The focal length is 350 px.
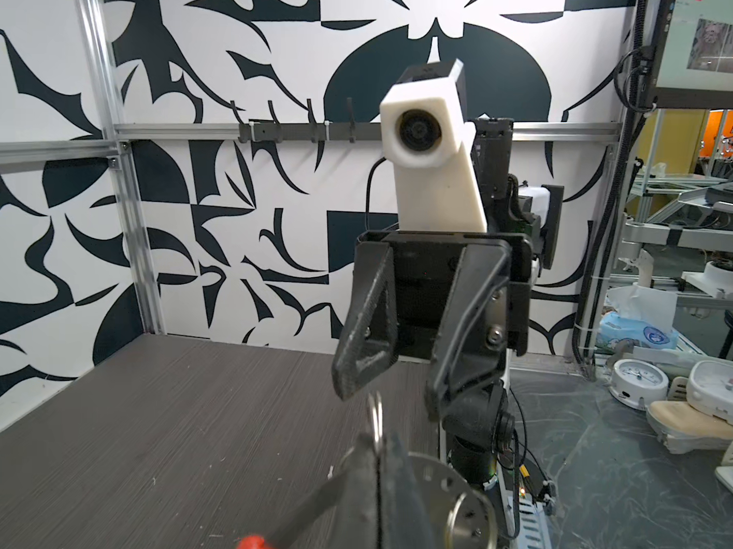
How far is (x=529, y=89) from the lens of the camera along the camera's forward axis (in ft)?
1.977

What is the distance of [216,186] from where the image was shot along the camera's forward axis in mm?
785

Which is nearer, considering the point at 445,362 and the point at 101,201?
the point at 445,362

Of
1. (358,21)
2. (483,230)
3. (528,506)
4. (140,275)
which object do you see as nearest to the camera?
(483,230)

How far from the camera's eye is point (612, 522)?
0.439 meters

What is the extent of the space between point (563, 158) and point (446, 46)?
29.0 cm

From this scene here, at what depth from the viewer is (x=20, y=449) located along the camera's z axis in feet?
1.871

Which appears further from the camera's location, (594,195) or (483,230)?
(594,195)

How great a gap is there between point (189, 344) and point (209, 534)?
0.471 metres

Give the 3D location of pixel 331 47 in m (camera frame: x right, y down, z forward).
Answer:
(-0.065, -0.407, 0.644)

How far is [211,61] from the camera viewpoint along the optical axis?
697 mm

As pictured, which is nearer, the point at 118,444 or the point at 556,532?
the point at 556,532

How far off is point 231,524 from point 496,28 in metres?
0.810

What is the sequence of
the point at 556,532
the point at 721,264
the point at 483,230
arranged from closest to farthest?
the point at 483,230 < the point at 556,532 < the point at 721,264

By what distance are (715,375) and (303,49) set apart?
0.889 meters

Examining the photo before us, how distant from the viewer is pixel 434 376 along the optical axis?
0.442ft

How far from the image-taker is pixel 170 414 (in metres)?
0.629

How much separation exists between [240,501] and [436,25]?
76.9 cm

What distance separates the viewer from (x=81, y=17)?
0.692 meters

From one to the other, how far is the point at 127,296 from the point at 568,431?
3.195 ft

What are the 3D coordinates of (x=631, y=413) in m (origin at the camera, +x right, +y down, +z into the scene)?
(0.459, 0.224, 0.599)

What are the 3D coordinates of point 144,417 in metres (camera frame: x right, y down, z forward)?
(-0.382, 0.229, 0.624)

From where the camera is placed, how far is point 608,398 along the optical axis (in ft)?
2.084
